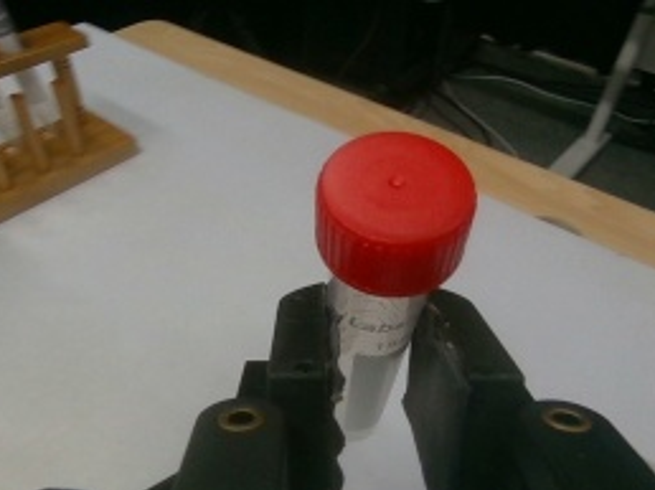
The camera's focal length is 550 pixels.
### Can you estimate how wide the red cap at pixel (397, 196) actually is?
0.8 inches

